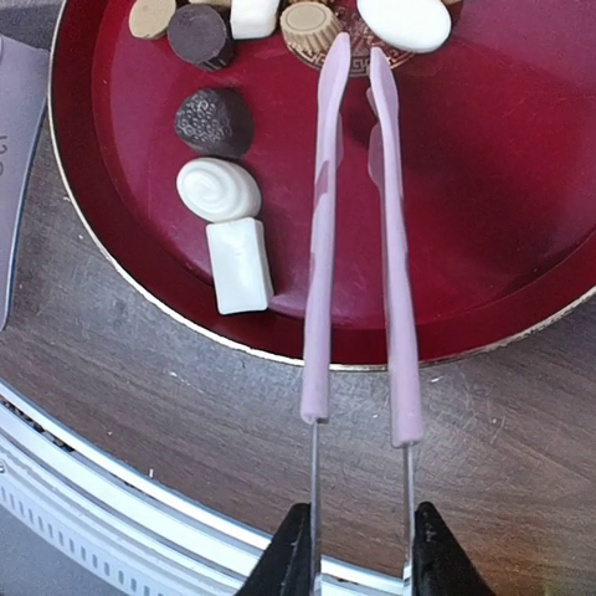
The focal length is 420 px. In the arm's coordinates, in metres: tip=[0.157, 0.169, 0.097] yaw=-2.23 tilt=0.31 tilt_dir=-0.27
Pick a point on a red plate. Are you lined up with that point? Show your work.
Red plate: at (550, 121)
Spot straight below the gripper: (387, 393)
Gap right in the picture ≈ 0.072 m
Gap up in the picture ≈ 0.118 m
Picture right, in the arm's axes = (cos(yaw), sin(yaw)) = (cos(-2.23), sin(-2.23)) = (-0.612, -0.790)
Picture up, in the arm's axes = (-sin(yaw), cos(yaw)) = (0.790, -0.612)
Move = gap right · picture right + gap up · picture up = 0.072 · (-0.612, -0.790) + 0.118 · (0.790, -0.612) = (0.049, -0.129) m
Goal = tip + move = (0.157, 0.169) + (0.049, -0.129) = (0.206, 0.040) m
Distance to move = √(0.049² + (-0.129)²) = 0.138 m
Lined up (within 0.02 m)? 0.138 ≥ 0.02, so no
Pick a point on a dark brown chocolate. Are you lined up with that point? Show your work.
Dark brown chocolate: at (214, 118)
Spot straight below the gripper: (387, 393)
Gap right in the picture ≈ -0.065 m
Gap up in the picture ≈ 0.118 m
Picture right, in the arm's axes = (cos(yaw), sin(yaw)) = (cos(-2.23), sin(-2.23)) = (-0.612, -0.790)
Picture up, in the arm's axes = (-sin(yaw), cos(yaw)) = (0.790, -0.612)
Move = gap right · picture right + gap up · picture up = -0.065 · (-0.612, -0.790) + 0.118 · (0.790, -0.612) = (0.133, -0.021) m
Goal = tip + move = (0.157, 0.169) + (0.133, -0.021) = (0.290, 0.148) m
Distance to move = √(0.133² + (-0.021)²) = 0.135 m
Lined up (within 0.02 m)? 0.135 ≥ 0.02, so no
